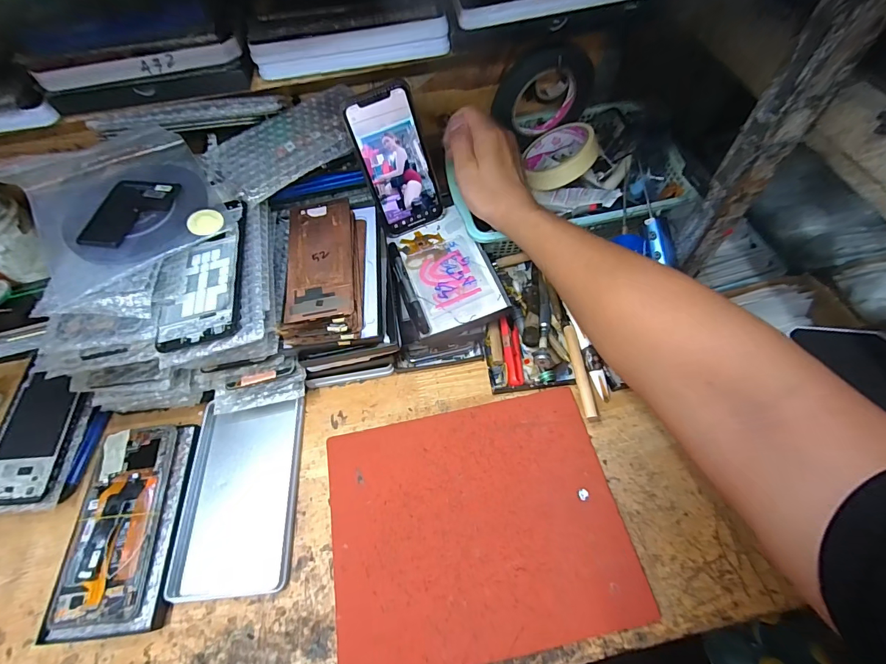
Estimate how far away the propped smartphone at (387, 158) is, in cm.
45.9
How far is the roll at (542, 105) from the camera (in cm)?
49.2
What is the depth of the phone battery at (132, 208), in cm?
37.2
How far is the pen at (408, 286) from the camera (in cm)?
45.8
